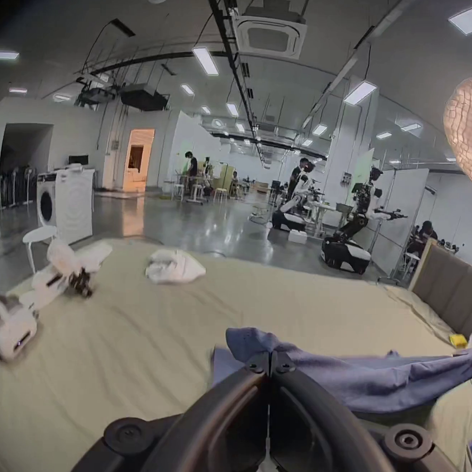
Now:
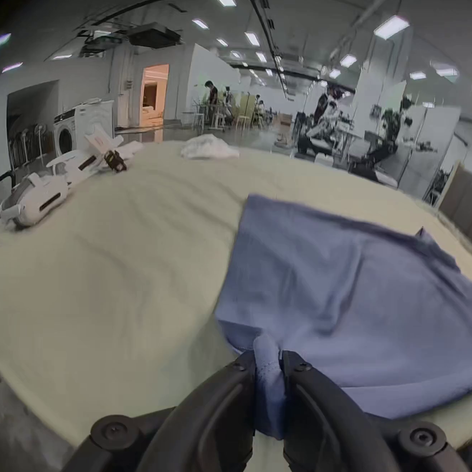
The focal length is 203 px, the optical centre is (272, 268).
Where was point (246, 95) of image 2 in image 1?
[224, 166]
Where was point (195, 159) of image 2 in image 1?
[159, 284]
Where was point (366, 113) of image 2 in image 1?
[337, 181]
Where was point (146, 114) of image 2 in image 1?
[130, 177]
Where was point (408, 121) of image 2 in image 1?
[378, 192]
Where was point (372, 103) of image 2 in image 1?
[343, 171]
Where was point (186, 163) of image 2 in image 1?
[149, 293]
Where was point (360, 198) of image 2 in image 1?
[328, 323]
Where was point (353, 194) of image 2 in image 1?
[321, 318]
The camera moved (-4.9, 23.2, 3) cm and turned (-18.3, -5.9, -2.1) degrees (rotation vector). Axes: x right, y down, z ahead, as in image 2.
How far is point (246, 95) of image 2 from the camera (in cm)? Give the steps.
Match in image 1: (224, 166)
Lens distortion: too large to triangulate
Estimated depth: about 475.9 cm
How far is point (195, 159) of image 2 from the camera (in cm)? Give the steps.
Match in image 1: (159, 284)
Lens distortion: too large to triangulate
Estimated depth: about 64.7 cm
